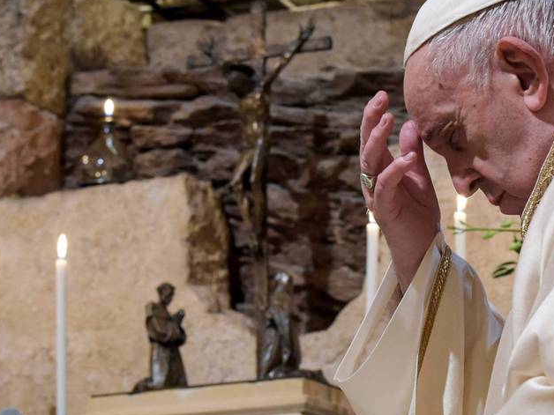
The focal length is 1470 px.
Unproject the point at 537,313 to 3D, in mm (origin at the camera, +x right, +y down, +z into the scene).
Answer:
(256, 104, 1430)

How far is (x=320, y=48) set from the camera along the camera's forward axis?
15.2ft

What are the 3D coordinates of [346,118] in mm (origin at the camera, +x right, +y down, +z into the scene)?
(236, -303, 4981)

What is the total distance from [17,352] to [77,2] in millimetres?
1351

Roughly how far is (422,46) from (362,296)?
107 inches

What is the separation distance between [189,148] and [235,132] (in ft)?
0.64

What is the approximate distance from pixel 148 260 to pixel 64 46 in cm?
101

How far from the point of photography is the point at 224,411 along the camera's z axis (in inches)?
134

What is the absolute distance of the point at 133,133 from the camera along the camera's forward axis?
17.3ft

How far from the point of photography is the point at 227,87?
517 cm

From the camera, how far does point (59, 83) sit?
5.28 m

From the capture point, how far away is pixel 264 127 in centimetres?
472

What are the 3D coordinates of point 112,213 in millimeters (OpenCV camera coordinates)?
(-541, 20, 4855)

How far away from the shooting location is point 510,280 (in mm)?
4184

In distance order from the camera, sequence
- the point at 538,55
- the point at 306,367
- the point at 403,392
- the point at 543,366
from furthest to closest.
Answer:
the point at 306,367
the point at 403,392
the point at 538,55
the point at 543,366

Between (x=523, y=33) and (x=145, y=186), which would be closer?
(x=523, y=33)

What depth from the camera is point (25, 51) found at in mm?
5116

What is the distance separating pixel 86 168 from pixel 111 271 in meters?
0.42

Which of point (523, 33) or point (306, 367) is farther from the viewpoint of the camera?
point (306, 367)

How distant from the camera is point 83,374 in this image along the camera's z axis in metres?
4.70

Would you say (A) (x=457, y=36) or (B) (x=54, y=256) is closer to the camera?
(A) (x=457, y=36)

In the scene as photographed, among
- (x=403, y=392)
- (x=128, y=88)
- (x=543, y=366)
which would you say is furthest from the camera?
(x=128, y=88)

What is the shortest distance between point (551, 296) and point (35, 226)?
366 cm
